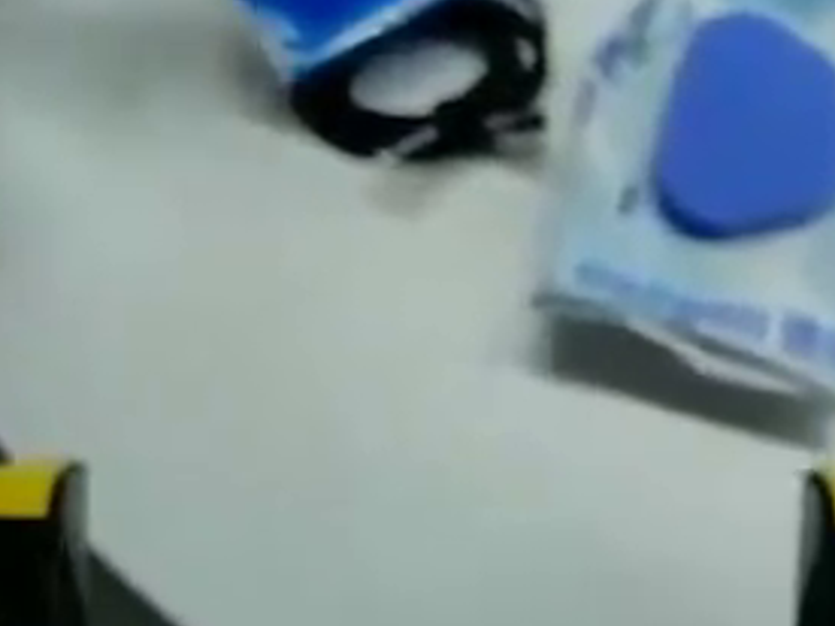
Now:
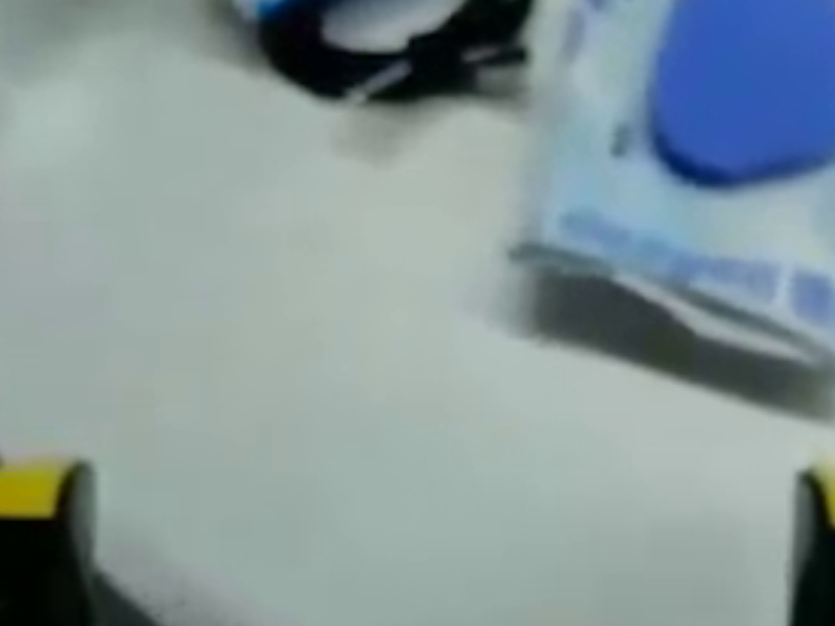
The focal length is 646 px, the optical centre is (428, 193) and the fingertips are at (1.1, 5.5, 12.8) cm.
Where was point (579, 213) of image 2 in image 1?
[591, 263]
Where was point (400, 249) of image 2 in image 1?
[427, 297]
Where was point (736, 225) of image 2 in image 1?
[732, 273]
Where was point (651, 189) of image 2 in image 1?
[656, 241]
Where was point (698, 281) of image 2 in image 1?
[698, 324]
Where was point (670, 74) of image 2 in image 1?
[673, 136]
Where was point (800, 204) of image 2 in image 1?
[790, 253]
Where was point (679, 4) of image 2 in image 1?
[682, 72]
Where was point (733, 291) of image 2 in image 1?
[730, 333]
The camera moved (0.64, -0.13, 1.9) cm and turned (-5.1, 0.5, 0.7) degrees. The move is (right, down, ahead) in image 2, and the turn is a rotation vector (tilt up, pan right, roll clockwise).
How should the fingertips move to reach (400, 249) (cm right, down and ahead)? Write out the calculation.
In image 1: (427, 297)
Lens distortion: small
Without the rotation = (427, 297) rotated by (5.1, -0.5, -0.7) degrees = (422, 239)
Shift in x = 422 - 400 = 22 px
Pixels from centre = 422 - 428 = -6 px
Depth = (focal length * move right - pixels from centre * move ahead) / shift = (646 * 0.64 - (-6) * 1.9) / 22 = (413.44 - (-11.4)) / 22 = 424.84 / 22 = 19.3 cm
Right of the camera = (x - centre x) * depth / focal length = (400 - 428) * 19.3 / 646 = -0.8 cm
Down from the camera = (y - centre y) * depth / focal length = (249 - 193) * 19.3 / 646 = 1.7 cm
Offset = (right, down, depth) - fingertips = (-0.8, 1.7, 19.3) - (1.1, 5.5, 12.8) = (-1.9, -3.8, 6.5) cm
Is that point where the fingertips would close? no
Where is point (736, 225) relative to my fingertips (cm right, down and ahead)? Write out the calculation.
In image 1: (732, 273)
Lens distortion: too large to triangulate
Estimated depth ~ 16.7 cm
Right of the camera ~ 8.7 cm
Down from the camera ~ 0.9 cm
Offset = (right, down, depth) - fingertips = (8.7, 0.9, 16.7) - (1.1, 5.5, 12.8) = (7.6, -4.6, 3.9) cm
Is that point where the fingertips would close? no
